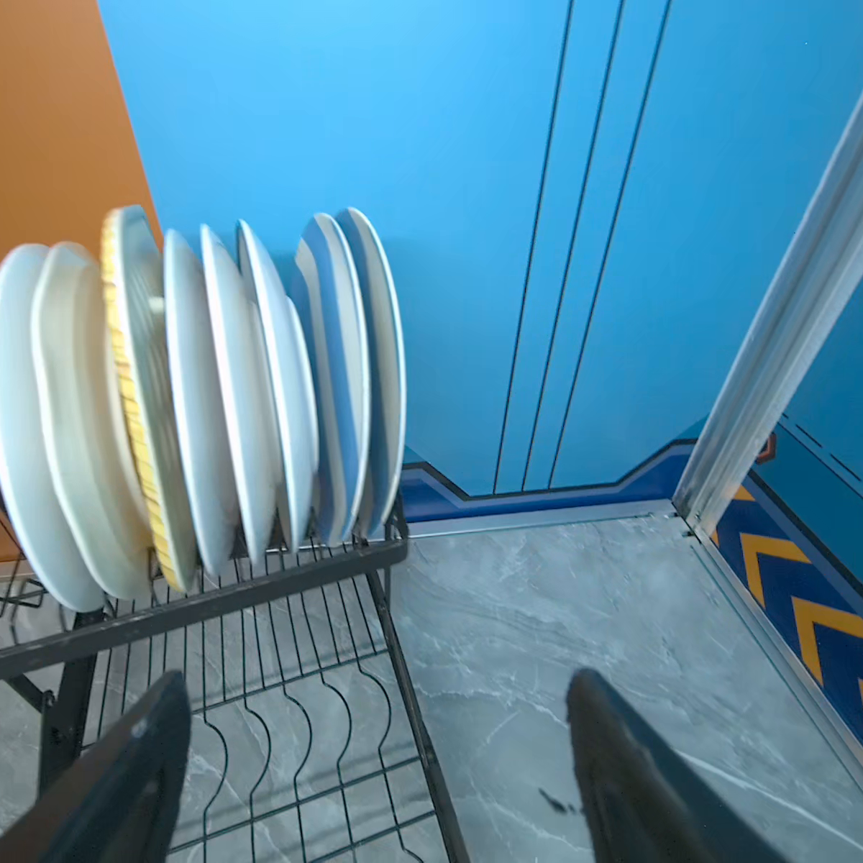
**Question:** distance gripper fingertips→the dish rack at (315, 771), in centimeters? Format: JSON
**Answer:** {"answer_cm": 39.6}

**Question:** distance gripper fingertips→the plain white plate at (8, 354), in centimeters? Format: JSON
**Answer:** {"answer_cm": 21.2}

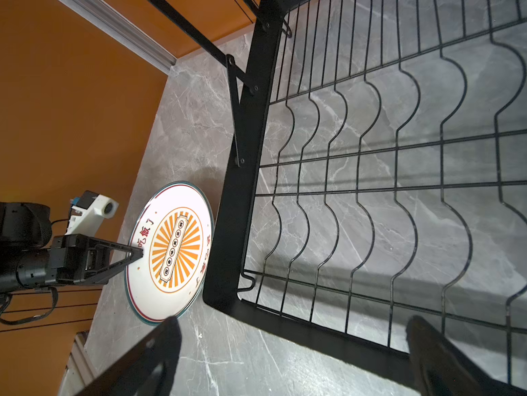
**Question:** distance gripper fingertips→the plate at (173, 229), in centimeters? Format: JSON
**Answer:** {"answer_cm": 35.2}

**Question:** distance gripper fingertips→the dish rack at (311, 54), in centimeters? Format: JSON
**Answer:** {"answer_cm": 33.8}

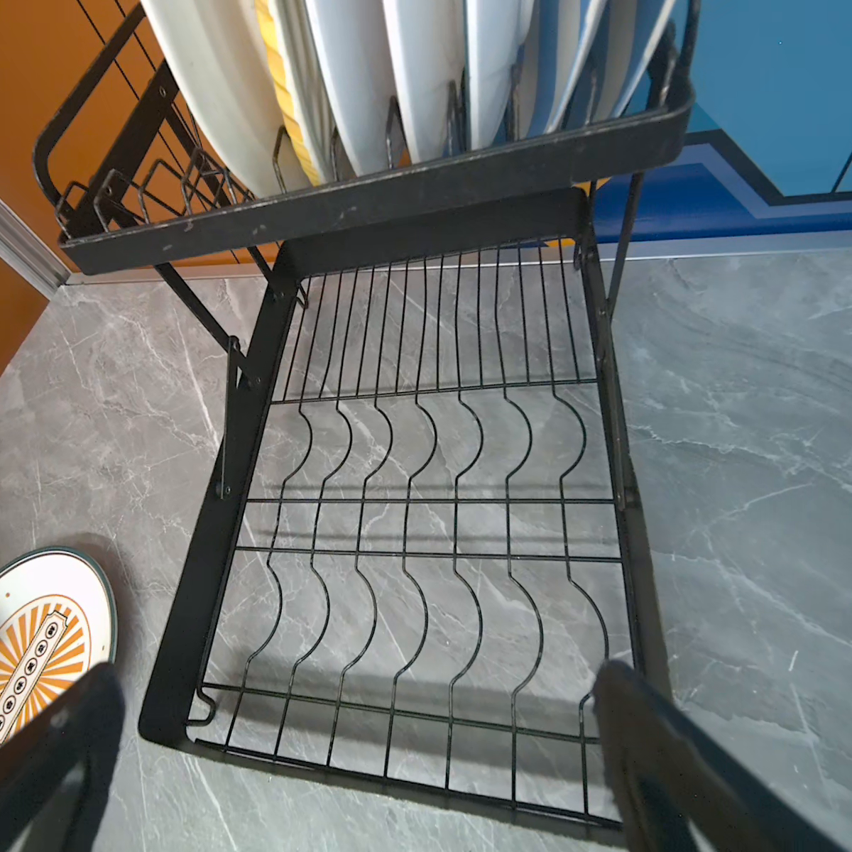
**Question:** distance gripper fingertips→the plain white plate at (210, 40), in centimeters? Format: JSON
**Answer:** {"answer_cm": 18.9}

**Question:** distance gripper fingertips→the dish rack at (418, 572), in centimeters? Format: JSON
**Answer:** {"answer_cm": 26.6}

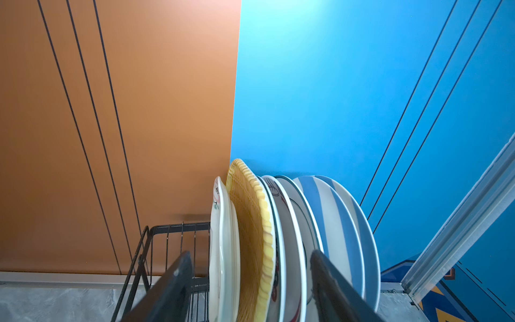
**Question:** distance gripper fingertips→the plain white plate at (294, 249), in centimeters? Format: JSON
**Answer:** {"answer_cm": 9.3}

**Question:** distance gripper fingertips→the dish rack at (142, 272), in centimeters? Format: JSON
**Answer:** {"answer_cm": 26.8}

